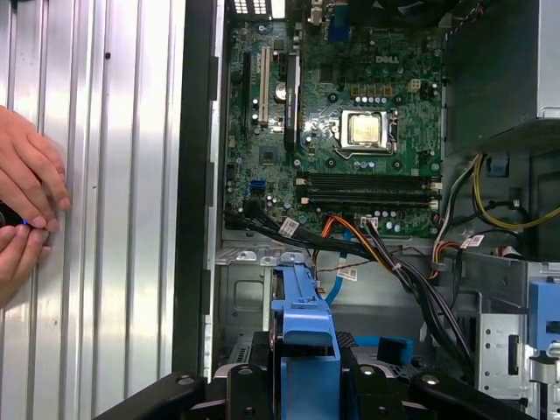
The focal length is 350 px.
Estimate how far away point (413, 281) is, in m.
0.334
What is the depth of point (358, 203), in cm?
38.8
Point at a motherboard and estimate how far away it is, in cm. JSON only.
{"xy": [335, 109], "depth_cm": 40.0}
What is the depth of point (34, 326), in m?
0.424
